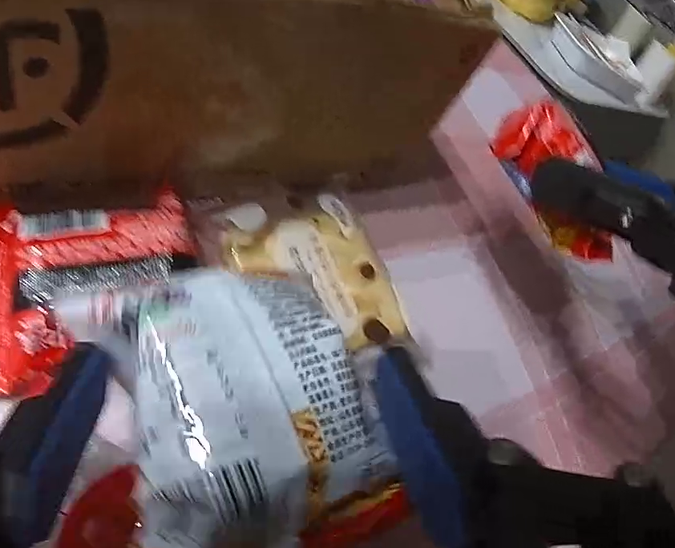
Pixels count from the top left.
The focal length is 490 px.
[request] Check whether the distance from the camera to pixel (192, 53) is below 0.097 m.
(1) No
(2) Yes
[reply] 1
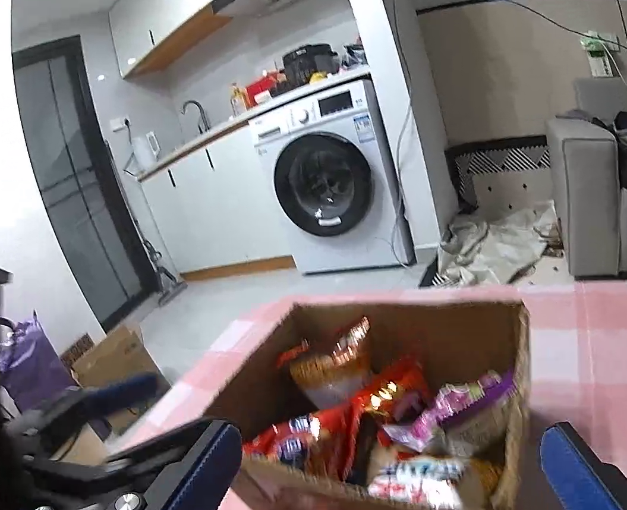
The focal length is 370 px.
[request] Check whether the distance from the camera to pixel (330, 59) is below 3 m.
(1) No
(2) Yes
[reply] 2
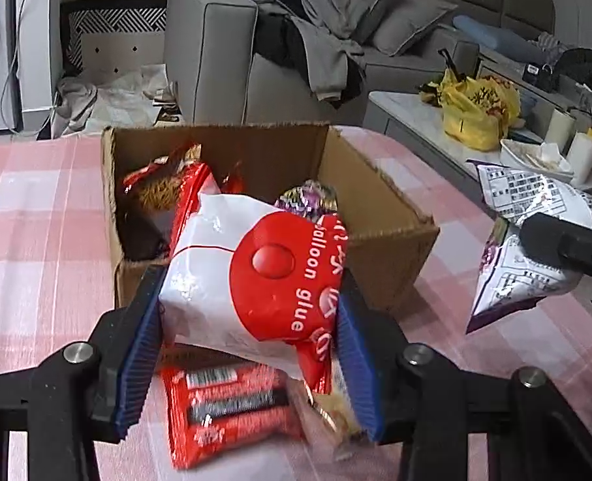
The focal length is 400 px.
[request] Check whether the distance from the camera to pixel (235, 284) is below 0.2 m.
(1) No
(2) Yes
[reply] 2
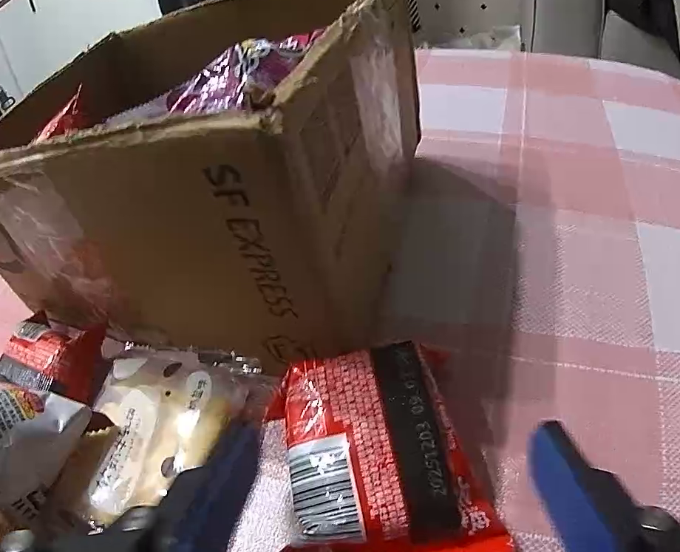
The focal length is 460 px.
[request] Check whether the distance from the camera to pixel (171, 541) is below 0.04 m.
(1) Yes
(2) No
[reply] 2
